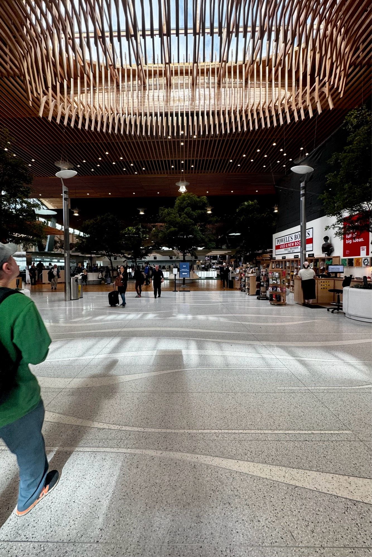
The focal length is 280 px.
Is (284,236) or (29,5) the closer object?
(29,5)

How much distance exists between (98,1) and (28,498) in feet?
13.2

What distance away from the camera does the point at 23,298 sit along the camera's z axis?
50.7 inches

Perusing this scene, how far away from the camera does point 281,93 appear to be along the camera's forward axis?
15.2ft

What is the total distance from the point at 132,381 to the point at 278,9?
4.27 metres

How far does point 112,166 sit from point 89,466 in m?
17.4

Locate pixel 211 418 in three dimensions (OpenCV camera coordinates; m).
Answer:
(0.24, 1.31, 2.57)

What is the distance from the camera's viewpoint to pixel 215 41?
344cm

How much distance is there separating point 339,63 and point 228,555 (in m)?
4.60

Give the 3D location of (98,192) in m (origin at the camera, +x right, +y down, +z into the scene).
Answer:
(-7.36, -7.24, 23.09)

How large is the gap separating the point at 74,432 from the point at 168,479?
3.27 ft

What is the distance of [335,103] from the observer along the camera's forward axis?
9.83m

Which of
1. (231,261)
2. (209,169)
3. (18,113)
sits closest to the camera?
(18,113)

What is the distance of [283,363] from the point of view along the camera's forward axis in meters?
4.05

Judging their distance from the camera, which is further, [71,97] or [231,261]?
[231,261]

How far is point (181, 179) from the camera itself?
1917 centimetres

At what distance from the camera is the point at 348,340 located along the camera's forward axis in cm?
529

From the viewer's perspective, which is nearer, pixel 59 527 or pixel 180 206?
pixel 59 527

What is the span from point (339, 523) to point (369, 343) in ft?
14.3

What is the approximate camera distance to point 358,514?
1.56 meters

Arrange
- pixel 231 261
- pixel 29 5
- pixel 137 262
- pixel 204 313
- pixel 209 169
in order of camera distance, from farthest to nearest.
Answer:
pixel 137 262, pixel 231 261, pixel 209 169, pixel 204 313, pixel 29 5

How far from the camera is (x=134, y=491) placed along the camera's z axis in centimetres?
171

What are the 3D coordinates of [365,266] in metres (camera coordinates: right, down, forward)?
(6.66, -0.45, 10.25)
